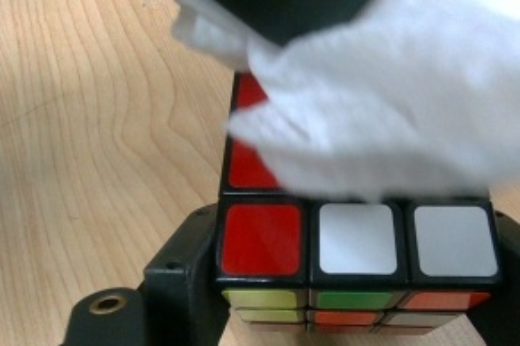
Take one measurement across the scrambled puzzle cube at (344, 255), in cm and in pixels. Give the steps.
Real size ≈ 5.4 cm
Edge pixels: (218, 228), (494, 289)
Apparent size = √((494 − 218)² + (289 − 228)²) = 283 px
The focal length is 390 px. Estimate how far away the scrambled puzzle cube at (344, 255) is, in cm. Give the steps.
Distance from the camera = focal length × real size / apparent size = 390 × 5.4 / 283 = 7.4 cm
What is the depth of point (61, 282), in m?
0.16
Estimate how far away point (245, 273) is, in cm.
7.3
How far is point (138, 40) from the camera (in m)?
0.25
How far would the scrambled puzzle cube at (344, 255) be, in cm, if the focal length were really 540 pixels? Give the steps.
Distance from the camera = focal length × real size / apparent size = 540 × 5.4 / 283 = 10.3 cm
